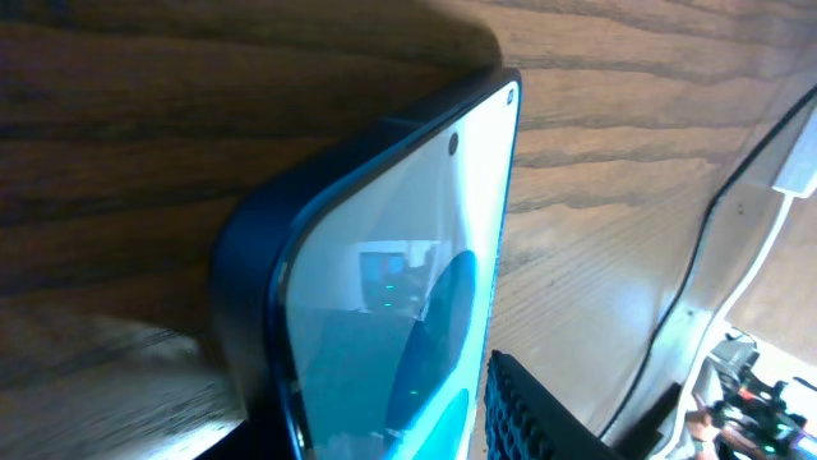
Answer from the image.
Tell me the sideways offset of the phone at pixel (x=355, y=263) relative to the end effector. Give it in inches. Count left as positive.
0.3
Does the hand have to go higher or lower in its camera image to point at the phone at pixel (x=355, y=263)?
up
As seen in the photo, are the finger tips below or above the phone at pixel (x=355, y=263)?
below
